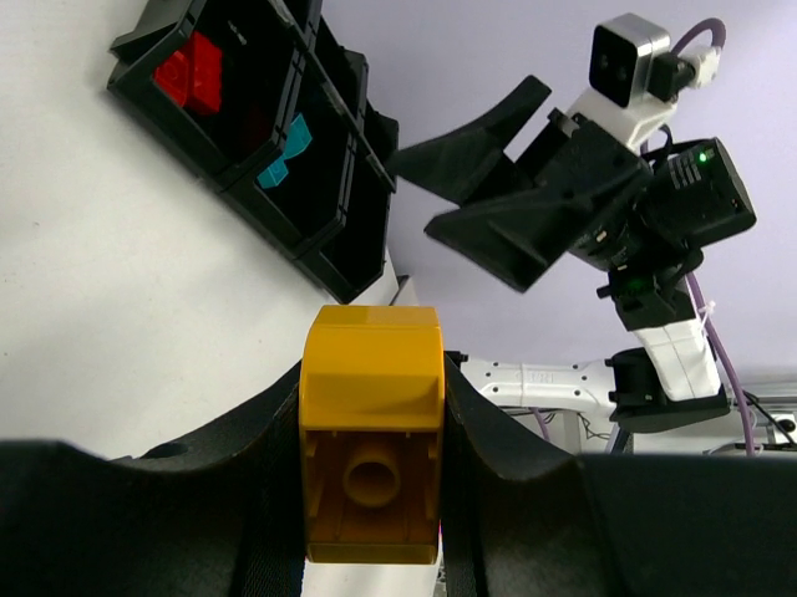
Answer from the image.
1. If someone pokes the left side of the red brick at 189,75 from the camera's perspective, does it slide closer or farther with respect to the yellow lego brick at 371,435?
closer
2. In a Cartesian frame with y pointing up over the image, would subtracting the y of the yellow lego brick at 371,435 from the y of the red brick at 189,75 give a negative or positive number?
positive
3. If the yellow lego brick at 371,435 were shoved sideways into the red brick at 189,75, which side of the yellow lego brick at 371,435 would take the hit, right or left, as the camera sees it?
left
